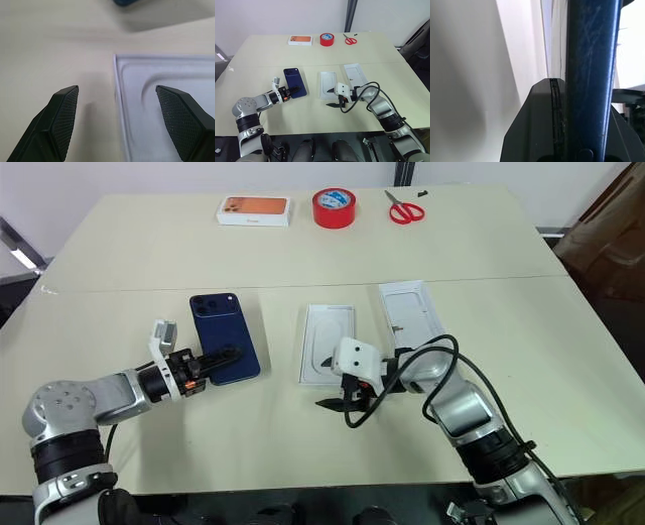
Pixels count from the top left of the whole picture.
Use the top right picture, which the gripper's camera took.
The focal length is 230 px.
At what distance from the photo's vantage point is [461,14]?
12.2 centimetres

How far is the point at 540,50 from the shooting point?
213mm

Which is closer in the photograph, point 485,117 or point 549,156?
point 549,156

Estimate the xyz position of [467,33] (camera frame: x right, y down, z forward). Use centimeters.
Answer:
(-3.8, -2.6, 12.4)

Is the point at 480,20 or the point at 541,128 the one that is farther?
the point at 480,20

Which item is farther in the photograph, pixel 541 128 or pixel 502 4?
pixel 502 4

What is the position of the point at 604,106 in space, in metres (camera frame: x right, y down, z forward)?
(0.016, 0.006, 0.054)

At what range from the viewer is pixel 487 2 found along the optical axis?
145 mm

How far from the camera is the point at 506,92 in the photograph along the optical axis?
0.15 m

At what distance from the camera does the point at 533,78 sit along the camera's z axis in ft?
0.63

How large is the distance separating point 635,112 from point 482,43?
0.20 metres

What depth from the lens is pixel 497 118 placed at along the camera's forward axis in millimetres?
136

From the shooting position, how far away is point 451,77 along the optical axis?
0.11 meters

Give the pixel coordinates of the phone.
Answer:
(595, 35)

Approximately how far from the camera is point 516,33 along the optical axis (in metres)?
0.17

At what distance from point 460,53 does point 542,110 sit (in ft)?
0.22

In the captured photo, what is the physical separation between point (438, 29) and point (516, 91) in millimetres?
70

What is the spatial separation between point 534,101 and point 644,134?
0.22 meters
